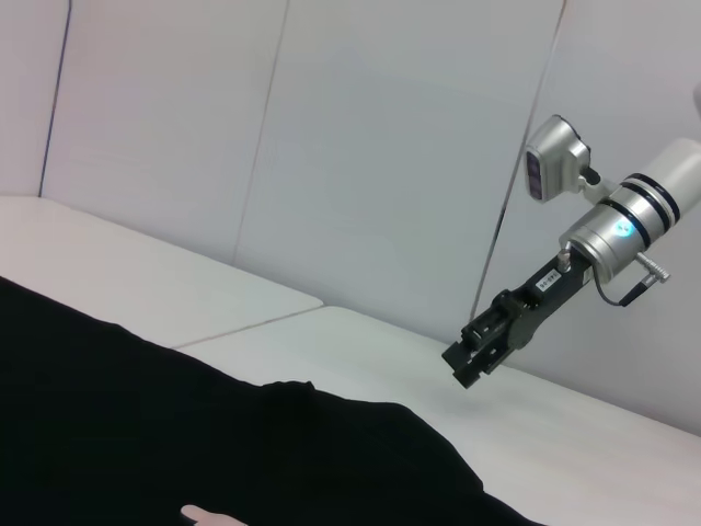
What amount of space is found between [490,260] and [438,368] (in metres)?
0.172

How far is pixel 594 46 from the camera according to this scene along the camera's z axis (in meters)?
0.788

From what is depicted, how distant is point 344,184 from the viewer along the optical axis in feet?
2.994

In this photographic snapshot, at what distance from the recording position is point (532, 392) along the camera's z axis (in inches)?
30.14

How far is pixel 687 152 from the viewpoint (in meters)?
0.594

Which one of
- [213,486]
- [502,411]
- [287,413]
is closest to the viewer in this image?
[213,486]

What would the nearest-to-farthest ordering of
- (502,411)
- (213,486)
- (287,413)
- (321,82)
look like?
1. (213,486)
2. (287,413)
3. (502,411)
4. (321,82)

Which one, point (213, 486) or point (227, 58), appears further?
point (227, 58)

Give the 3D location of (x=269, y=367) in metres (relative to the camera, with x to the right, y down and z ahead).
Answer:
(-0.070, 0.097, 0.640)

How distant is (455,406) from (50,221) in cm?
64.7

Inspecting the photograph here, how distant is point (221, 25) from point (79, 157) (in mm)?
315

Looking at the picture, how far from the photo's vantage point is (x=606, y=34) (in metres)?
0.782

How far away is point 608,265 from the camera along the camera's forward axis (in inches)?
22.92

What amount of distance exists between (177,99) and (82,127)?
0.178 m

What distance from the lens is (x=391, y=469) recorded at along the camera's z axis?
1.577ft

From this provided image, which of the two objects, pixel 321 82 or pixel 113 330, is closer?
pixel 113 330

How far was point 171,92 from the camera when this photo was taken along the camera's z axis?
993 millimetres

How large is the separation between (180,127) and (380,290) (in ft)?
1.272

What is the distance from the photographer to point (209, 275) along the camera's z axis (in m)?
0.904

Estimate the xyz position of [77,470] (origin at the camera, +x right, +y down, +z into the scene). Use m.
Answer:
(-0.157, 0.121, 0.400)

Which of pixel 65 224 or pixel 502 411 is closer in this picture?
pixel 502 411

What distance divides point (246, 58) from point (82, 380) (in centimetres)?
58.1

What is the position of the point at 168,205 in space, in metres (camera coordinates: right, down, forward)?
(-0.265, -0.093, 1.017)
